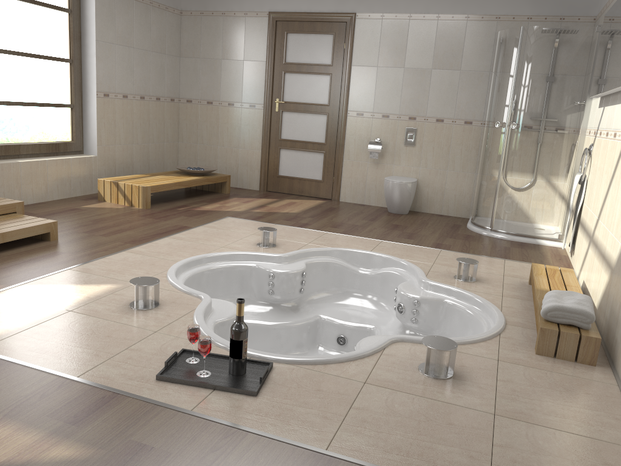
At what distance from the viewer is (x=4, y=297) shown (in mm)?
2762

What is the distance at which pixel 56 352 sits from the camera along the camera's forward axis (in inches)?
87.6

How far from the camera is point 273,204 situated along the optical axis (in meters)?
5.96

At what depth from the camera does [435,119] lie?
19.4ft

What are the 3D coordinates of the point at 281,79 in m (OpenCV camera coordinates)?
(-0.35, -1.85, 6.47)

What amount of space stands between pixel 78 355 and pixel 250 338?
1.62 m

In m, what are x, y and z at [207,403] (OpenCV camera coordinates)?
(-0.37, 0.61, 1.93)

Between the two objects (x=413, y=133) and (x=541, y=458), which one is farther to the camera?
(x=413, y=133)

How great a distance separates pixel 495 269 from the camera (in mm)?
3999

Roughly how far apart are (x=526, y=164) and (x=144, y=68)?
432 cm

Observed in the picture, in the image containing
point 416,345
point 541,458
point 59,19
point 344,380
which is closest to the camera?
point 541,458

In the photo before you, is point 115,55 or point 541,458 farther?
point 115,55

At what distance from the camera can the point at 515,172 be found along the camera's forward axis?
493cm

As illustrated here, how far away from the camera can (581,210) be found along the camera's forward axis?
166 inches

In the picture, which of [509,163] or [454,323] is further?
[509,163]

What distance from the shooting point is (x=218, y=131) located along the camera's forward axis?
22.6 ft

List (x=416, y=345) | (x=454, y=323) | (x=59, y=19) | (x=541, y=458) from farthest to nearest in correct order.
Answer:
(x=59, y=19) → (x=454, y=323) → (x=416, y=345) → (x=541, y=458)

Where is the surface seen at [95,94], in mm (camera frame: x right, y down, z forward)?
(-2240, -1437, 5603)

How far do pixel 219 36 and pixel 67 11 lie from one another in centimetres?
186

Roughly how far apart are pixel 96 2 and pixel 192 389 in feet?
15.7

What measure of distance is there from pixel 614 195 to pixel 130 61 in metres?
5.06

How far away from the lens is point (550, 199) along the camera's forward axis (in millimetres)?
4864

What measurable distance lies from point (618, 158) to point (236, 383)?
2.55 metres
